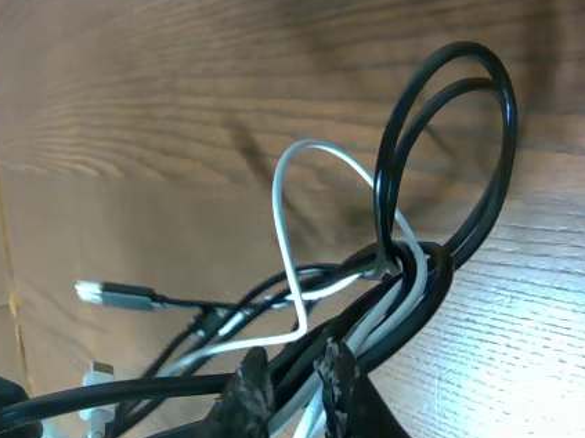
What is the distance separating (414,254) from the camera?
0.14 m

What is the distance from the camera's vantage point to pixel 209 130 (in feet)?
1.04

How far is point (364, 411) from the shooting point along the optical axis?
0.224ft

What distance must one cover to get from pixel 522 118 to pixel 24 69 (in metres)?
0.62

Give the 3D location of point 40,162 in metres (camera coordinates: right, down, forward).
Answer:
(-0.336, -0.076, 0.593)

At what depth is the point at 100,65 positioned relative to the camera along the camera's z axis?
0.43 metres

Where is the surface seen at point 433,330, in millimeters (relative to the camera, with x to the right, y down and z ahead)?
(68, 54, 214)

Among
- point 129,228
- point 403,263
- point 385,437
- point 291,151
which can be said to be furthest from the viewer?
point 129,228

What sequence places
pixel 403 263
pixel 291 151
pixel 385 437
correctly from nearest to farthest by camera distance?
pixel 385 437, pixel 403 263, pixel 291 151

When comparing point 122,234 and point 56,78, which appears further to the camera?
point 56,78

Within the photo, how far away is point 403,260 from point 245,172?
0.589 ft

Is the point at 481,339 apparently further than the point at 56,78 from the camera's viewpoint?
No

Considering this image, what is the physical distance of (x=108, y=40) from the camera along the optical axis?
0.41 meters

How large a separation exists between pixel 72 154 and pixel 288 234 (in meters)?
0.35

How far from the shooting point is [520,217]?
18.0 cm

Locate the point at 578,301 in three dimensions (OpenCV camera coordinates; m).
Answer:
(0.108, 0.031, 0.169)

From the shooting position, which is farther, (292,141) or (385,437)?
(292,141)

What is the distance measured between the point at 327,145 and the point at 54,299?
56.8 cm

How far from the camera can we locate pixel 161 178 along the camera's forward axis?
0.38m

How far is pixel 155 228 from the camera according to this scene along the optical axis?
39.5 centimetres

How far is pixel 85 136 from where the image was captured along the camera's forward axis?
1.559ft

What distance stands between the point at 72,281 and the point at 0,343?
15.10 inches

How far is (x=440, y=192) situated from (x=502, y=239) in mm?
33
